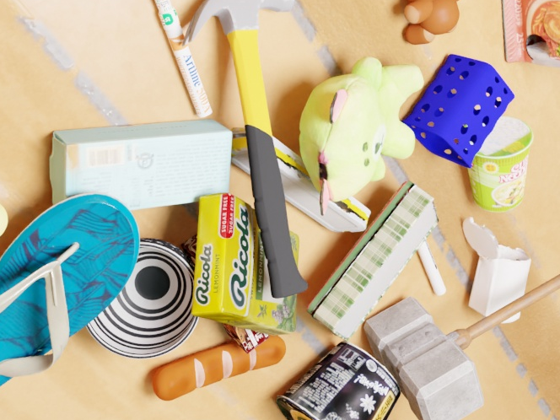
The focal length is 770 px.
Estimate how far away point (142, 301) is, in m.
0.77
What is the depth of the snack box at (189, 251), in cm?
87.4
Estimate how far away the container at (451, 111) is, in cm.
99.5
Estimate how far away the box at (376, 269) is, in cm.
96.7
